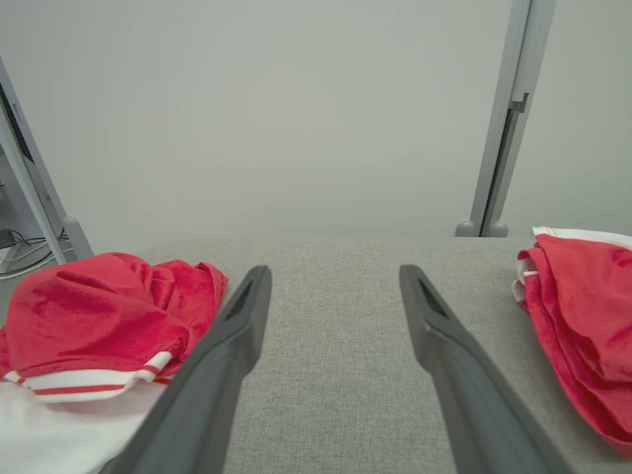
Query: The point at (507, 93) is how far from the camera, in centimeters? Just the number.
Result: 57.9
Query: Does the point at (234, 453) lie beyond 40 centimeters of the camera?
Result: no
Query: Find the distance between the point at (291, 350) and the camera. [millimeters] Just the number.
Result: 240
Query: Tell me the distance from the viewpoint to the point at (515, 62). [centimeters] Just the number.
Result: 55.4
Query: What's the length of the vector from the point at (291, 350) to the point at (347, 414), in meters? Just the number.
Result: 0.066
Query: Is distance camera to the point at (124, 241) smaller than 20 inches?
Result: no
